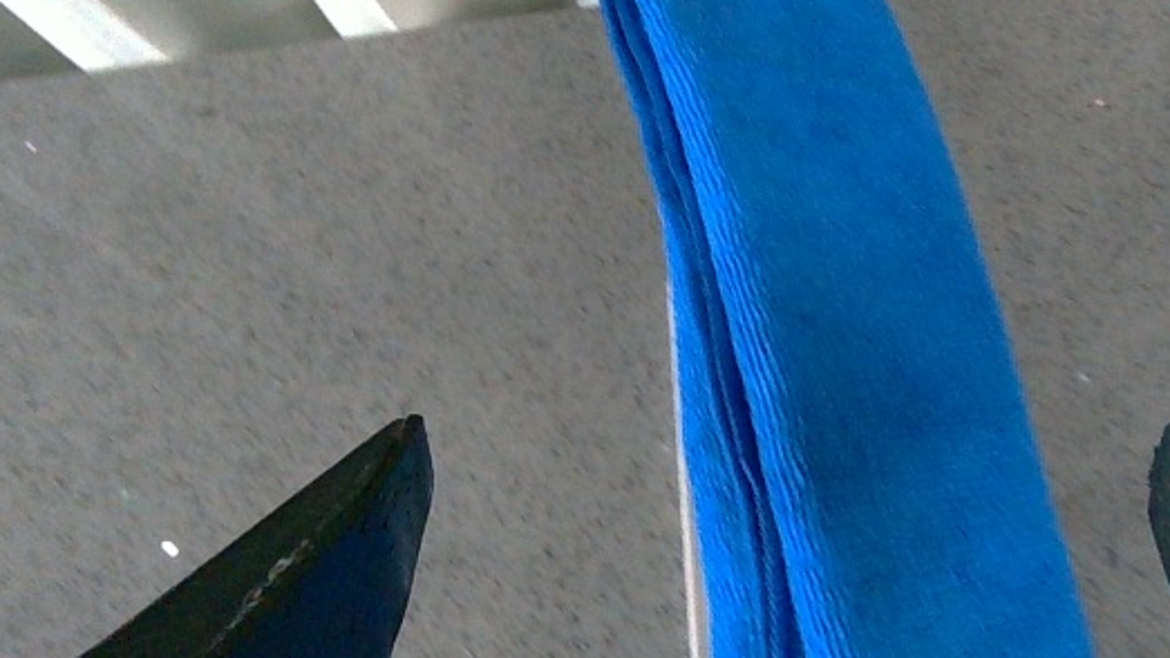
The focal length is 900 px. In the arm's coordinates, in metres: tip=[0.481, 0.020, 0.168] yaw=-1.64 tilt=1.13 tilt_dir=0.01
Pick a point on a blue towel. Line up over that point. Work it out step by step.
Blue towel: pixel (900, 625)
Where the gripper would land: (803, 644)
Gap right in the image ~ 0.021 m
Gap up in the image ~ 0.004 m
Image right, in the arm's axes = (cos(yaw), sin(yaw)) = (cos(-1.64), sin(-1.64)) = (-0.069, -0.998)
Image up, in the arm's axes = (-sin(yaw), cos(yaw)) = (0.998, -0.069)
Move = gap right * image right + gap up * image up = 0.021 * (-0.069, -0.998) + 0.004 * (0.998, -0.069) = (0.003, -0.021) m
Goal = tip + move = (0.481, 0.020) + (0.003, -0.021) = (0.484, -0.001) m
Length of the move = sqrt(0.003**2 + (-0.021)**2) = 0.021 m
Already lined up (within 0.02 m)? 0.021 >= 0.02, so no
